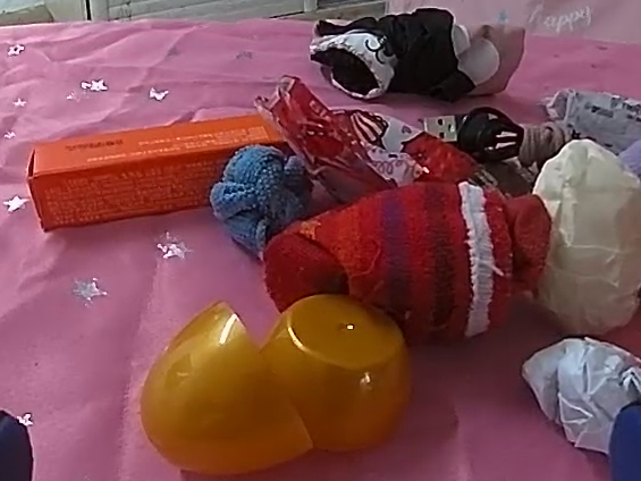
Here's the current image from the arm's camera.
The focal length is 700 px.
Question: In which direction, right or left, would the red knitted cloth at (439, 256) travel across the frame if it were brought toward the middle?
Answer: Left.

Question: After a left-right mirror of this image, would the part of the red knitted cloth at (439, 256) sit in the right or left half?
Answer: Left.

